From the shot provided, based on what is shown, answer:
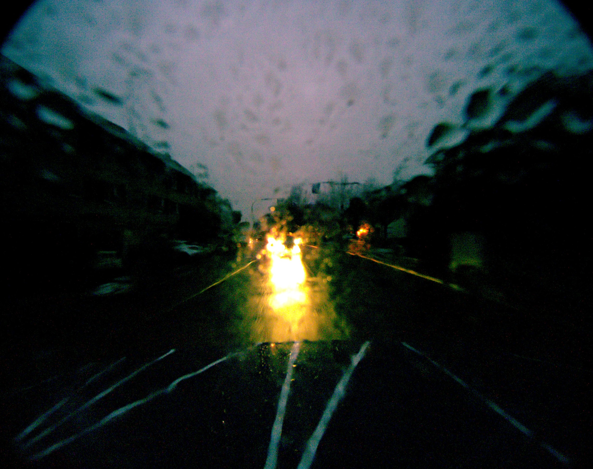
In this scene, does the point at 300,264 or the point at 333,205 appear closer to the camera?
the point at 300,264

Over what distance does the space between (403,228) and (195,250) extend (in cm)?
3613

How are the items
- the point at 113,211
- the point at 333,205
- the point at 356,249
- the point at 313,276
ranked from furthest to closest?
the point at 333,205 > the point at 356,249 > the point at 113,211 > the point at 313,276

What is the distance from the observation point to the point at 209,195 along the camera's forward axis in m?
27.3

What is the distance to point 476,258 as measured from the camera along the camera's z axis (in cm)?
638

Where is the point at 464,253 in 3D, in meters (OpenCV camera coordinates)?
(5.50, 0.53, 6.87)

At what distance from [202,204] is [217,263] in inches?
585

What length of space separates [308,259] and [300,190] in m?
28.6

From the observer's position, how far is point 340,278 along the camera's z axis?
8.19 metres

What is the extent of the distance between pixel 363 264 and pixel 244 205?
16.9m

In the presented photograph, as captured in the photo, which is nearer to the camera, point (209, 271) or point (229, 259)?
point (209, 271)

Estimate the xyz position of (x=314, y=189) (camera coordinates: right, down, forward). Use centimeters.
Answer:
(157, -434, 1933)

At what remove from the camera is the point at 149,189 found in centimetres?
1583

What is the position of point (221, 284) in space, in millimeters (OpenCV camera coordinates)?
(-2869, 1778, 7856)

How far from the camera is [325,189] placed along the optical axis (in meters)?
24.5

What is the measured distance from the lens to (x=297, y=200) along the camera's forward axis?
39963mm

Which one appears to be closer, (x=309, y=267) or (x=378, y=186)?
(x=309, y=267)

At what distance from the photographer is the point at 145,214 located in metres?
15.4

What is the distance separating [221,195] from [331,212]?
16.4 metres

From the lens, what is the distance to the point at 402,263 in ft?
36.3

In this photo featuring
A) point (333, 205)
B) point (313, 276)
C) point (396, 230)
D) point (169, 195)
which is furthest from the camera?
point (396, 230)

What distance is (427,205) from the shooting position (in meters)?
8.73

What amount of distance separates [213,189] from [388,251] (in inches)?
918
